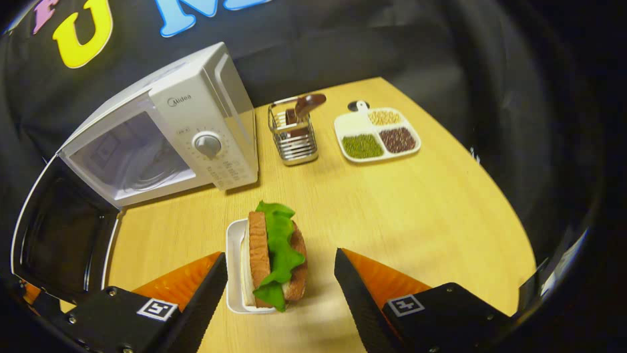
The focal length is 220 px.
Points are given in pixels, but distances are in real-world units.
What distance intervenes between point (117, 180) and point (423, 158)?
0.694 m

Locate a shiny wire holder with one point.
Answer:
(295, 134)

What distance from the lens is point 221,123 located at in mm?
265

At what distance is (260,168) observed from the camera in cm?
41.6

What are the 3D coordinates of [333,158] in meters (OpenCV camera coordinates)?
(0.038, -0.037, 0.394)

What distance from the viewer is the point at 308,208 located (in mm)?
332

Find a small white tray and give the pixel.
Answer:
[233,275]

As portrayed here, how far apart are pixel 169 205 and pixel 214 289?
0.385 meters

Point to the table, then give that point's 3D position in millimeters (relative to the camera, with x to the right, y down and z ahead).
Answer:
(416,214), at (154, 64, 287)

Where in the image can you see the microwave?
(168, 128)

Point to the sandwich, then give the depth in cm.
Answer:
[276, 251], 16.0 cm

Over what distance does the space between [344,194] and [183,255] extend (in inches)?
11.85

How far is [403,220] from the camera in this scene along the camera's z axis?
285 millimetres

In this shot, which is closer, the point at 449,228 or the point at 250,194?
the point at 449,228

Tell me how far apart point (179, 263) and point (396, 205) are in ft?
1.221

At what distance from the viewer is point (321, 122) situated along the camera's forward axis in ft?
1.565

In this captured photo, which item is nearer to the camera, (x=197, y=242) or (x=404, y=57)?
(x=197, y=242)

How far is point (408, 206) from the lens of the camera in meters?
0.298

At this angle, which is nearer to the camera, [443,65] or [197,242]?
[197,242]

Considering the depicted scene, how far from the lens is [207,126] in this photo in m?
0.261

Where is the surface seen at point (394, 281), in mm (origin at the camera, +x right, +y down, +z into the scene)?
(48, 65, 99)

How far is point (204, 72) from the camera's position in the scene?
0.711 feet
